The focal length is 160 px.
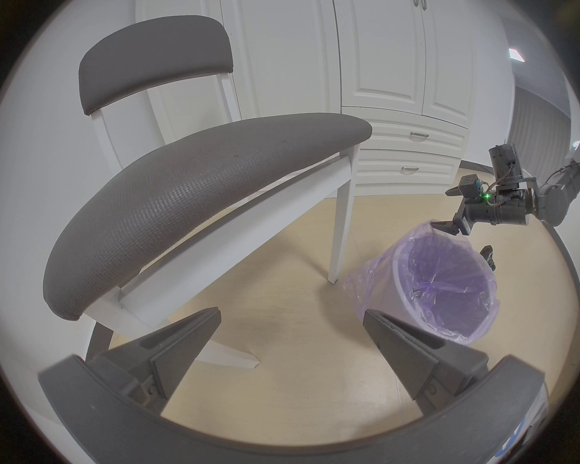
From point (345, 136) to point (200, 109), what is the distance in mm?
687

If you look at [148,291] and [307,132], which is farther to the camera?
[307,132]

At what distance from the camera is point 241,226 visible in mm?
129

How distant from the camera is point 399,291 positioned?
20.3cm

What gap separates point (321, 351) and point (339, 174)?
408mm

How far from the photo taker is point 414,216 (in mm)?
657

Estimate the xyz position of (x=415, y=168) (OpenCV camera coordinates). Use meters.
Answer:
(0.661, -0.336, 0.665)

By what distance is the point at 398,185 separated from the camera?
75.7 centimetres

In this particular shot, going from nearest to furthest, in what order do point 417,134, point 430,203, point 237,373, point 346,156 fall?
point 346,156 < point 237,373 < point 417,134 < point 430,203

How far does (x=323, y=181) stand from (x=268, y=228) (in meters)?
0.097

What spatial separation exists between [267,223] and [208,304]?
18.57 inches

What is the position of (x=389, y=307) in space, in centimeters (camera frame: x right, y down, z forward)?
(16.5, 12.5, 22.0)

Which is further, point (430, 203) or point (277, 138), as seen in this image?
point (430, 203)

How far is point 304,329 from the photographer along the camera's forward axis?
0.388 metres

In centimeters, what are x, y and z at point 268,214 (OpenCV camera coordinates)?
(-2.0, -1.7, 14.7)

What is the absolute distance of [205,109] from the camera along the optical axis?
50.1 centimetres

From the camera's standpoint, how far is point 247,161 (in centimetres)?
8.2

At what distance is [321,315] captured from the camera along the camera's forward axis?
16.14 inches

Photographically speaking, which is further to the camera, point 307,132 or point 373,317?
point 307,132

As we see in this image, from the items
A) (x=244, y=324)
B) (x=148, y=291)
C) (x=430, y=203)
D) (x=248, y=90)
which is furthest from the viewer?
(x=430, y=203)

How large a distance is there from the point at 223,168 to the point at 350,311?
469mm

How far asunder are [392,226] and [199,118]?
3.138ft

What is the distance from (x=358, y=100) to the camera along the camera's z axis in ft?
1.585
